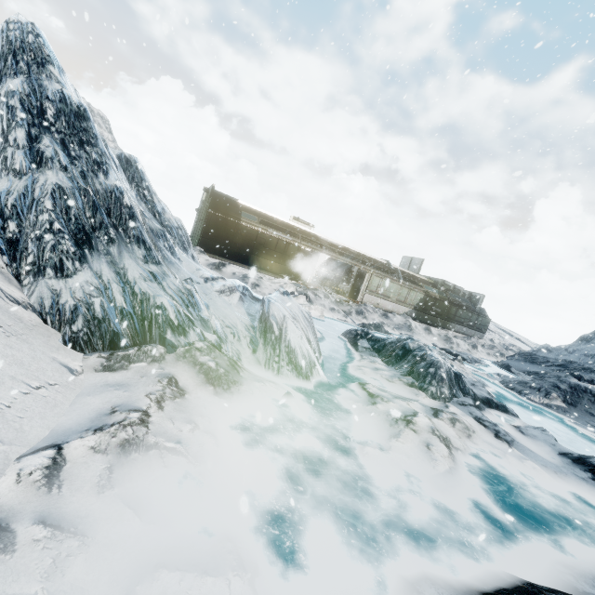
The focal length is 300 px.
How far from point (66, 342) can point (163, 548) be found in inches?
126

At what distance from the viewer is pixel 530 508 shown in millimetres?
4938

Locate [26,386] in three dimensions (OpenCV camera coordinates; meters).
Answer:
(-2.92, 0.96, 3.21)

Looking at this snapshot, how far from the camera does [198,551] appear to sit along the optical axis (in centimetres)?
242

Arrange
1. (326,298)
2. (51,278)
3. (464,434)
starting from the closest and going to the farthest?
(51,278) < (464,434) < (326,298)

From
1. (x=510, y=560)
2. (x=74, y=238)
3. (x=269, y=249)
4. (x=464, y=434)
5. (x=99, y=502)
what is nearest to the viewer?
(x=99, y=502)

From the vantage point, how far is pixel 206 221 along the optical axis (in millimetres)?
19828

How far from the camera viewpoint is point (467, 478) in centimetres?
494

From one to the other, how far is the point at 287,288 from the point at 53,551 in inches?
631

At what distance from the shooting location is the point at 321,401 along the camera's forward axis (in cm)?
618

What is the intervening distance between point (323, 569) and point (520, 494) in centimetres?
454

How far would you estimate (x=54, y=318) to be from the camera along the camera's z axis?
14.5 ft

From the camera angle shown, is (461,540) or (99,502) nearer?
(99,502)

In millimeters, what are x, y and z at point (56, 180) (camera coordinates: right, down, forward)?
(-4299, -2079, 5301)

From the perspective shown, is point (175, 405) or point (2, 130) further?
point (2, 130)

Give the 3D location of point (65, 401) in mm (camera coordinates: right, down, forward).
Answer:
(-2618, 1170, 3357)

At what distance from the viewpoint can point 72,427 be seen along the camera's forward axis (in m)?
3.02

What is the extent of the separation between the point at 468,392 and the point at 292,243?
635 inches

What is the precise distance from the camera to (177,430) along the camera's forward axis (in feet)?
11.5

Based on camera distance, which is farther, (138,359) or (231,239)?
(231,239)

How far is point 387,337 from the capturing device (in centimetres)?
1219

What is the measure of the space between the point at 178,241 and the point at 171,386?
6.47 meters

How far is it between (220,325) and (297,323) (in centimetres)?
212
